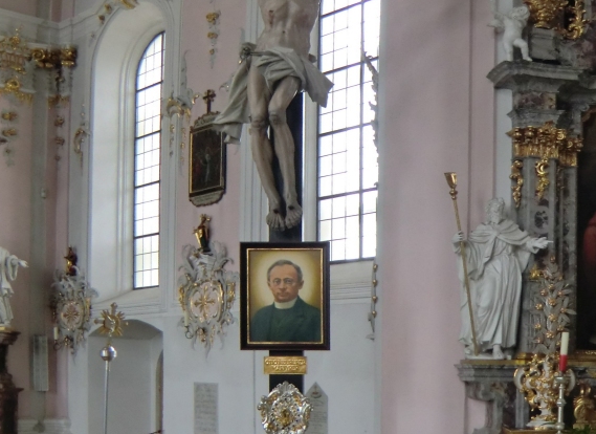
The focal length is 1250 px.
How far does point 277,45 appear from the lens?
739 centimetres

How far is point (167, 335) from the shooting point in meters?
13.2

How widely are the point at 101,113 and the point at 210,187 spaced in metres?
3.15

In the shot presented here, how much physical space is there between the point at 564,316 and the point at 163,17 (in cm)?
710

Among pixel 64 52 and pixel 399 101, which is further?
pixel 64 52

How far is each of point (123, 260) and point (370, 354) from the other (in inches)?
211

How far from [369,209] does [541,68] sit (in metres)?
3.05

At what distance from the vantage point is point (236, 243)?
12.2 m

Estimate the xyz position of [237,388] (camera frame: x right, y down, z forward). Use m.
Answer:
(-0.57, 1.61, 11.90)

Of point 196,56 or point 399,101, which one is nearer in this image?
point 399,101

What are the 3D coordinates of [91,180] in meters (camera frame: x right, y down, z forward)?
(-2.48, -0.44, 15.11)

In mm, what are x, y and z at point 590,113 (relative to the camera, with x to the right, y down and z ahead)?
(2055, -724, 8694)

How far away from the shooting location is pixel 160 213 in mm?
13571

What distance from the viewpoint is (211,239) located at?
12.6 meters

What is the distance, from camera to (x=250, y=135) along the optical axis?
729 cm

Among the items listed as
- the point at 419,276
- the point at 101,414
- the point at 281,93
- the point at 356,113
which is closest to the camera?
the point at 281,93

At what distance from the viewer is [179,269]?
13012 mm

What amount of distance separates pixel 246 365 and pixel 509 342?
3.99 meters

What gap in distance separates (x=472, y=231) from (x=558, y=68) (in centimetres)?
126

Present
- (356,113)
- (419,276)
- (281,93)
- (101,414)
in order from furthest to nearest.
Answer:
1. (101,414)
2. (356,113)
3. (419,276)
4. (281,93)

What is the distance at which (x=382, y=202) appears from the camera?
9.55 meters

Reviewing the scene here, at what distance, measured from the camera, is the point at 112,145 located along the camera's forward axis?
15.3 meters

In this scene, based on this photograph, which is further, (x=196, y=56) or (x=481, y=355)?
(x=196, y=56)
